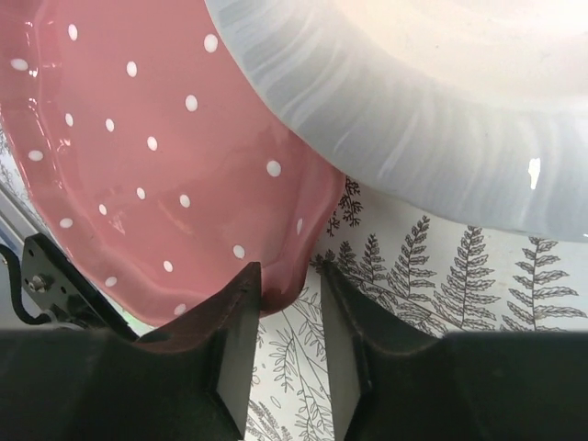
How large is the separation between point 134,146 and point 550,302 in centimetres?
18.2

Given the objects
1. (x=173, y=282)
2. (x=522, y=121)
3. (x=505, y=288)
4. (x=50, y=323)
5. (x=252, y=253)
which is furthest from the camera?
(x=50, y=323)

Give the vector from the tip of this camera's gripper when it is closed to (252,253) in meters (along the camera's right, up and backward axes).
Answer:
(-0.017, 0.007, -0.009)

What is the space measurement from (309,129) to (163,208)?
11.0 centimetres

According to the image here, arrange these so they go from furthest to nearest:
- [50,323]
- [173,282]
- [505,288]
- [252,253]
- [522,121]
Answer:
1. [50,323]
2. [173,282]
3. [252,253]
4. [505,288]
5. [522,121]

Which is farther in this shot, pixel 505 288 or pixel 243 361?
pixel 505 288

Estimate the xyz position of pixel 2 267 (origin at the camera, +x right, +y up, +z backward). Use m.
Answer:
(-0.224, -0.033, -0.274)

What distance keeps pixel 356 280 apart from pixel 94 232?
156 mm

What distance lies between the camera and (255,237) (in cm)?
15.5

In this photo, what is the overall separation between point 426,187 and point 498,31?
1.64 inches

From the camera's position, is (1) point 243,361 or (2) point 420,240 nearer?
(1) point 243,361

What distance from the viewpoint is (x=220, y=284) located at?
0.176 m

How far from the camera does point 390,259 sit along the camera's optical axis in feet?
0.452

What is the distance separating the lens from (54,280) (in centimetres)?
27.2

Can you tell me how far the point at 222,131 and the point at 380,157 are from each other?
0.078 meters

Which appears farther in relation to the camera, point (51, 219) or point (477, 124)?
point (51, 219)

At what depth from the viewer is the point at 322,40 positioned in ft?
0.297

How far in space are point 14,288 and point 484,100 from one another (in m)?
0.335

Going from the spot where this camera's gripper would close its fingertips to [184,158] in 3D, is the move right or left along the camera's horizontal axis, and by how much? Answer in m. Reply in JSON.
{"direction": "left", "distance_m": 0.047}

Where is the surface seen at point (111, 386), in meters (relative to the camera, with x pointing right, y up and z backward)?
(-0.018, -0.016, -0.035)

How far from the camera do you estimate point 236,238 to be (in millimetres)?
161

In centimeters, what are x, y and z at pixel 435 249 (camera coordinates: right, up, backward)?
(5.0, -0.9, -12.8)

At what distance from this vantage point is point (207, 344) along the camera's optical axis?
0.220ft

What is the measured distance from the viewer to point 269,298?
0.144 meters

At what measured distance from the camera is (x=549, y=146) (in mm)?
76

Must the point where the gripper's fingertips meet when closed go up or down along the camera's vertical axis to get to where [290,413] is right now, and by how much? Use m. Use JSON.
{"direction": "down", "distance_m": 0.085}

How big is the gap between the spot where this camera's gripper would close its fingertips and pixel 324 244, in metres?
0.018
